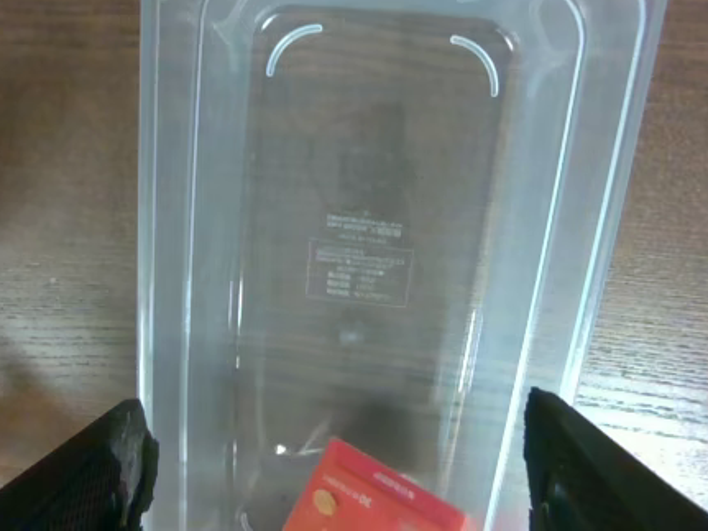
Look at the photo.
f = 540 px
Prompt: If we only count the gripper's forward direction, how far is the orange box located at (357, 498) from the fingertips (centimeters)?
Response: 7.9

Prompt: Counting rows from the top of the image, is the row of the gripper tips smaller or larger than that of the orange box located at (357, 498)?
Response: smaller

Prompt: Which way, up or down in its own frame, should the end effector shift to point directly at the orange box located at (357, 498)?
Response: down

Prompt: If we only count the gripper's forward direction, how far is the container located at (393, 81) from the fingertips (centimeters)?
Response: 17.0

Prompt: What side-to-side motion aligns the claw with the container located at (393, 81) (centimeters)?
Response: 3.4 right

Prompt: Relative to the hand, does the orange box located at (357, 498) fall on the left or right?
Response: right

